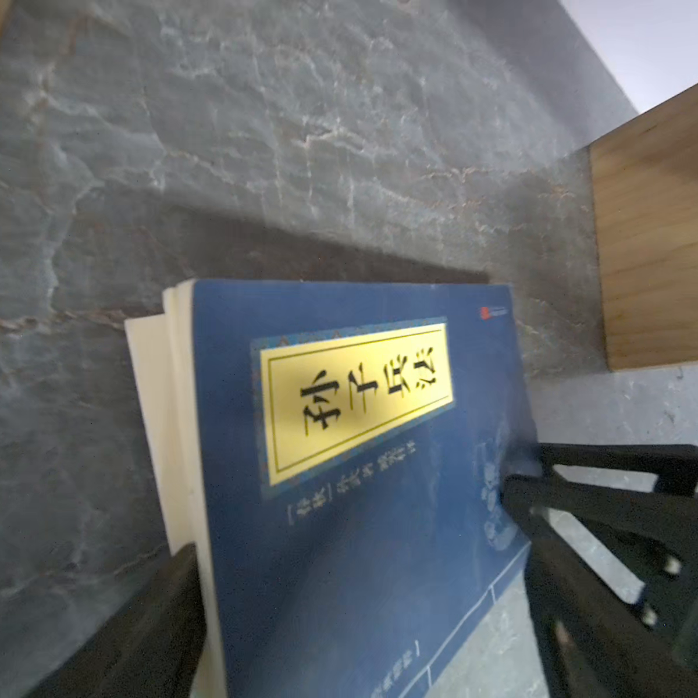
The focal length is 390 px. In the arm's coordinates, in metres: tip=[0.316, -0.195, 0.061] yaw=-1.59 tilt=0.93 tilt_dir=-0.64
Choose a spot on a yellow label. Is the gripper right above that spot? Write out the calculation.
Yellow label: at (345, 388)
Where the gripper would land: (326, 559)
Error right in the image ≈ 0.005 m
Error up in the image ≈ 0.043 m
Image right, in the arm's axes = (cos(yaw), sin(yaw)) = (cos(-1.59), sin(-1.59)) = (-0.019, -1.000)
Image up, in the arm's axes = (-sin(yaw), cos(yaw)) = (1.000, -0.019)
Move = error right · image right + error up · image up = 0.005 · (-0.019, -1.000) + 0.043 · (1.000, -0.019) = (0.043, -0.006) m
New position = tip + move = (0.316, -0.195) + (0.043, -0.006) = (0.359, -0.201) m
Length of the move = √(0.043² + (-0.006)²) = 0.043 m
Lined up (within 0.02 m)? 0.043 ≥ 0.02, so no
